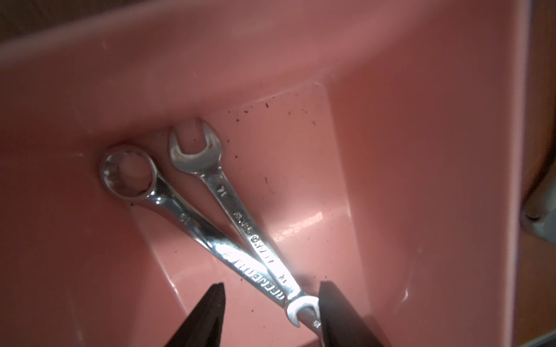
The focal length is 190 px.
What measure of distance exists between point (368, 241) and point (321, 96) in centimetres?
10.6

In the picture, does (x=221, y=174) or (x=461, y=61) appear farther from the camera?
(x=221, y=174)

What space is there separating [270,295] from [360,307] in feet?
0.27

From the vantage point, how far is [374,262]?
0.496ft

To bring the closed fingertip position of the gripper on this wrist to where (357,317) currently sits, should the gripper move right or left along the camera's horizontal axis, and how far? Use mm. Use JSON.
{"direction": "right", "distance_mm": 29}

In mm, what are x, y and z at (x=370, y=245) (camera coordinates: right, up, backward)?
(73, -50, -148)

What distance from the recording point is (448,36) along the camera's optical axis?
0.06 metres

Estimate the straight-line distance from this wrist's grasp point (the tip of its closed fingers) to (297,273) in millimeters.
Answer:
60

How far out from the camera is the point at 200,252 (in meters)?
0.14

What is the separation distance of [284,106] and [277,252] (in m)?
0.10

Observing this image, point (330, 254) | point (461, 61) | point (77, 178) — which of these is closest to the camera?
point (461, 61)

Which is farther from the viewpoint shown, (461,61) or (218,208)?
(218,208)

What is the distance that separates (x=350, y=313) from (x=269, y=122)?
9.8 centimetres

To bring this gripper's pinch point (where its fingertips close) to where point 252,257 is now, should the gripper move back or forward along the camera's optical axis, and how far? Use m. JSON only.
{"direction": "forward", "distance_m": 0.041}

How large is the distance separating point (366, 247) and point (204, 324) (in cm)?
12.7

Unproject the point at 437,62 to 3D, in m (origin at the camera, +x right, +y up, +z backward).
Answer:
(0.056, 0.037, -0.067)

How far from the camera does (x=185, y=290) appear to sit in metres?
0.14

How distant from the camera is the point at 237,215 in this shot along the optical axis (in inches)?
5.09

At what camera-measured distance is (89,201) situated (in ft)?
0.35

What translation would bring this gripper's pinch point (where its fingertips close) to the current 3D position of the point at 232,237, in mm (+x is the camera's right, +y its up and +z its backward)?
(-30, 10, -40)

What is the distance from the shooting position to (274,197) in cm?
13.3

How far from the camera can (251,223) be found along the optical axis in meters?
0.13

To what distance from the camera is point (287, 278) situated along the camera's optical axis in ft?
0.47

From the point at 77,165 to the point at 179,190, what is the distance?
0.05 metres

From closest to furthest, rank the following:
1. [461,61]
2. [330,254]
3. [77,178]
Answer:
1. [461,61]
2. [77,178]
3. [330,254]

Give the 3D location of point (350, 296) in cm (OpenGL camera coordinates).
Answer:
(6.2, -9.4, -16.1)

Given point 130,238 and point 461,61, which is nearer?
point 461,61
